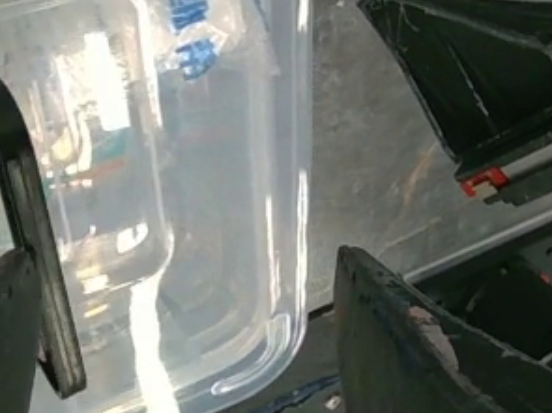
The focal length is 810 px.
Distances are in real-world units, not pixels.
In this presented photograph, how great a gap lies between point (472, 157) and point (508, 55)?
0.148ft

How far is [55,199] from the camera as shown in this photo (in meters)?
0.186

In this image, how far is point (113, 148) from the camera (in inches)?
7.42

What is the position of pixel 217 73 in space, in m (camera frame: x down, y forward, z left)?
(-0.033, 0.196, 0.015)

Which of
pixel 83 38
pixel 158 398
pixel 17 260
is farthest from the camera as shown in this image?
pixel 158 398

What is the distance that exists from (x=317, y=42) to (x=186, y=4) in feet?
0.695

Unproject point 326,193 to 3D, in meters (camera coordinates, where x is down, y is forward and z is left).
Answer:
(-0.008, 0.446, -0.026)

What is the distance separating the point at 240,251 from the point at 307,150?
0.619 ft

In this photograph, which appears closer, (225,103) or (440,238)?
(225,103)

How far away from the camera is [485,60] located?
32.5 centimetres

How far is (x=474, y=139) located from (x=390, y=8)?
0.212 ft

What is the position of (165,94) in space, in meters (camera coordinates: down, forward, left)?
(-0.027, 0.189, 0.026)

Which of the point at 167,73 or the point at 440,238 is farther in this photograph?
the point at 440,238

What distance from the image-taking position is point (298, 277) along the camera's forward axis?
10.24 inches

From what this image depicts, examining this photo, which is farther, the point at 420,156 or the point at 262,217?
the point at 420,156

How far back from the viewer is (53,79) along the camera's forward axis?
17.0cm

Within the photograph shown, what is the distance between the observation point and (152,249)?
21.5 cm

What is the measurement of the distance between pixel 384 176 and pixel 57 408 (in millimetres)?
274

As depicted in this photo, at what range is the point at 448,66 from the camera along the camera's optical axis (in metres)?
0.336

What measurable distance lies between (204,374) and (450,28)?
0.167m

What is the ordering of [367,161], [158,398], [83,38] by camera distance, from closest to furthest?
[83,38] < [158,398] < [367,161]

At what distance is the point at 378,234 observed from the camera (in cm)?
49.0

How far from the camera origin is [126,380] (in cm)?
24.3
